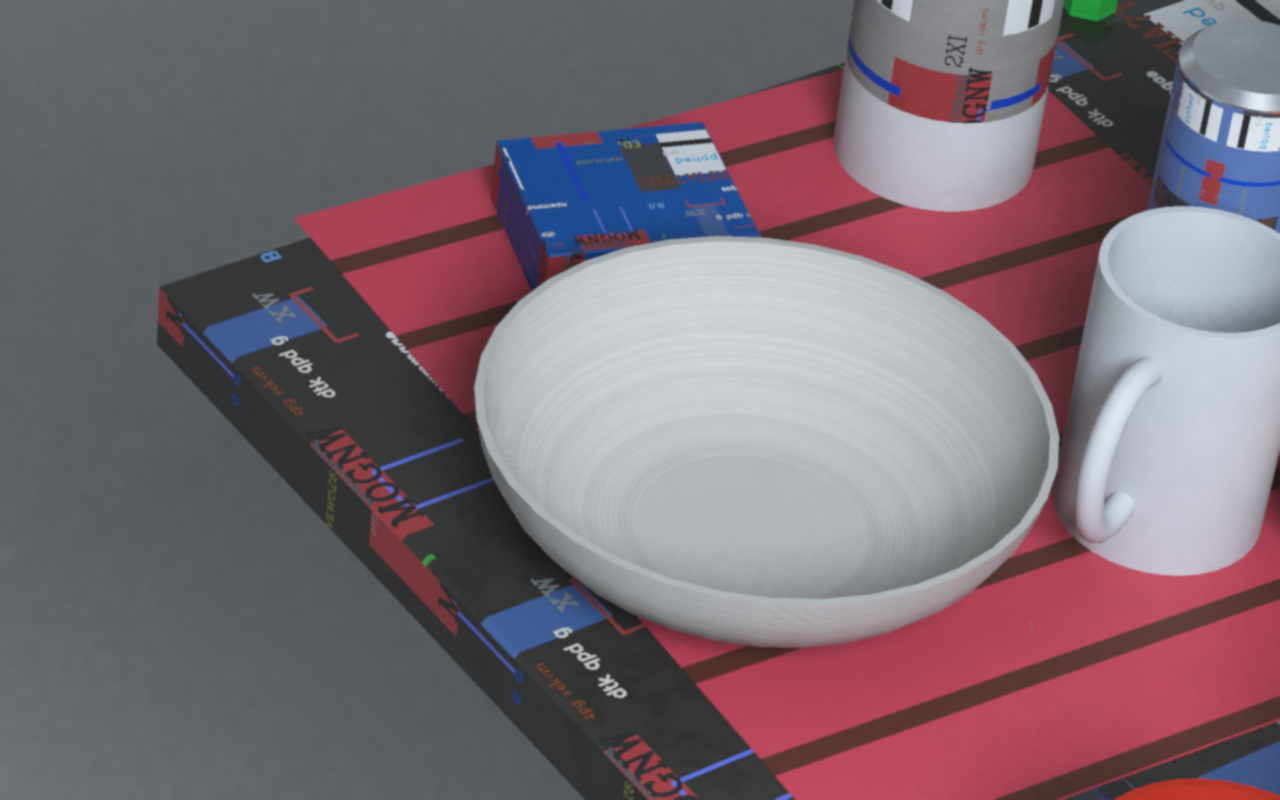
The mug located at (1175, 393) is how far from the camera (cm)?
155cm
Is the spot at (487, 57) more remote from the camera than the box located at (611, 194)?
yes
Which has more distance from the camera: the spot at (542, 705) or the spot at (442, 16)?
the spot at (442, 16)
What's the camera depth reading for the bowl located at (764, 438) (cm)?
163cm
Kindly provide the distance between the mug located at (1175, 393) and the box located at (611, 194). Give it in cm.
24cm
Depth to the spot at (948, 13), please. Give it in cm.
170cm
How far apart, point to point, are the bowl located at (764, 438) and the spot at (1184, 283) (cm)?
15cm
